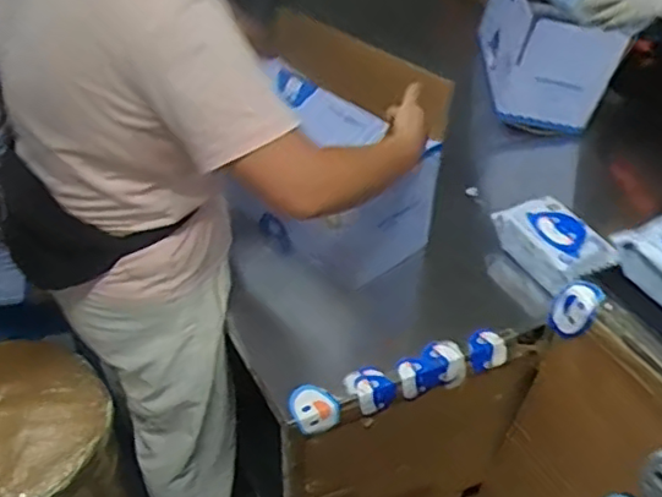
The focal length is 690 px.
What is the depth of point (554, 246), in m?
1.12
